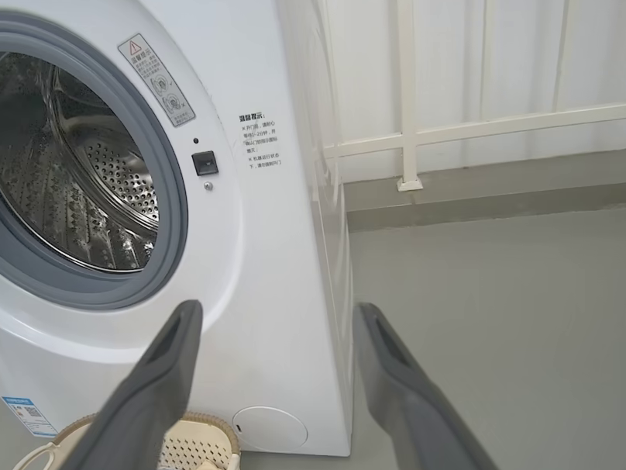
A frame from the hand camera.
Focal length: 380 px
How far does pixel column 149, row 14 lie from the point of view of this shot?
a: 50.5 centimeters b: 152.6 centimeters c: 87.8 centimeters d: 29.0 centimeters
d
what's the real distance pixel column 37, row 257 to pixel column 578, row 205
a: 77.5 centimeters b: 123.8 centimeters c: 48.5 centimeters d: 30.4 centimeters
b
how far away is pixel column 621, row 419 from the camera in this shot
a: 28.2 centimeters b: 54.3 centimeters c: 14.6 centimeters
b
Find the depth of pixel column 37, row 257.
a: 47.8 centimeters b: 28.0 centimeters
a
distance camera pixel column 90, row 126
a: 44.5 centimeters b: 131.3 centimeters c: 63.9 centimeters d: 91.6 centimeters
c
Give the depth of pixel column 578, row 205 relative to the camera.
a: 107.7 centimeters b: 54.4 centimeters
a
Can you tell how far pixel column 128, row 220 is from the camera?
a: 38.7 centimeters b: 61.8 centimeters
b
